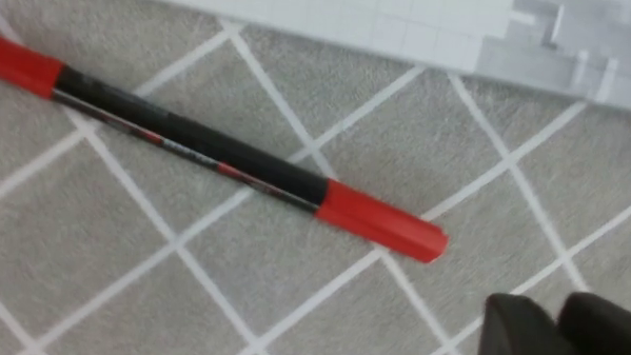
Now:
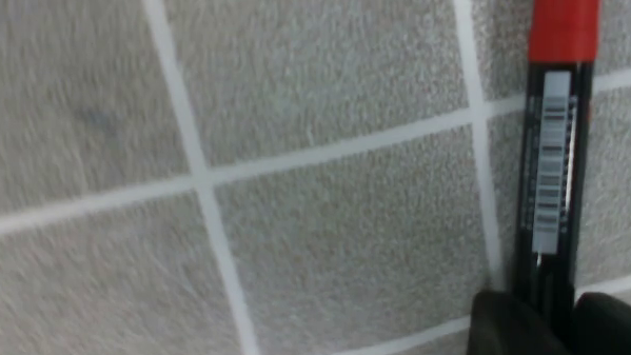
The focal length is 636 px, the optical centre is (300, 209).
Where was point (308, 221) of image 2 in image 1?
[9, 235]
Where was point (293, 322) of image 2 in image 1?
[34, 301]
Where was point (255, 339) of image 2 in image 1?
[15, 321]
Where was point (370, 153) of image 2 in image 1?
[25, 180]
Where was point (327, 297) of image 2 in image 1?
[47, 277]
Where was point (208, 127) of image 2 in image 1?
out of view
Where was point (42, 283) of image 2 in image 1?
out of view
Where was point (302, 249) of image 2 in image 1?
[14, 253]
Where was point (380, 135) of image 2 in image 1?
[26, 167]
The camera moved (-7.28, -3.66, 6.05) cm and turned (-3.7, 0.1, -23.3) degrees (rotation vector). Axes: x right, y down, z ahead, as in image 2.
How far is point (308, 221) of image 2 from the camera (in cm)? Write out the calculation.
Same point in image 1: (9, 235)
Lens distortion: small
Without the rotation = (9, 235) rotated by (3.7, -0.1, 23.3) degrees = (28, 77)
Disparity in x = 28 - 308 = -280 px
Pixels from centre = 28 - 300 = -272 px
Depth = (focal length * move right - pixels from centre * move ahead) / disparity = (636 * (-7.28) - (-272) * 6.05) / (-280) = (-4630.08 - (-1645.6)) / (-280) = -2984.48 / (-280) = 10.7 cm
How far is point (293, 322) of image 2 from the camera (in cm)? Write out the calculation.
Same point in image 1: (34, 301)
Lens distortion: small
Without the rotation = (34, 301) rotated by (3.7, -0.1, 23.3) degrees = (27, 148)
Disparity in x = 27 - 293 = -266 px
Pixels from centre = 27 - 300 = -273 px
Depth = (focal length * move right - pixels from centre * move ahead) / disparity = (636 * (-7.28) - (-273) * 6.05) / (-266) = (-4630.08 - (-1651.65)) / (-266) = -2978.43 / (-266) = 11.2 cm
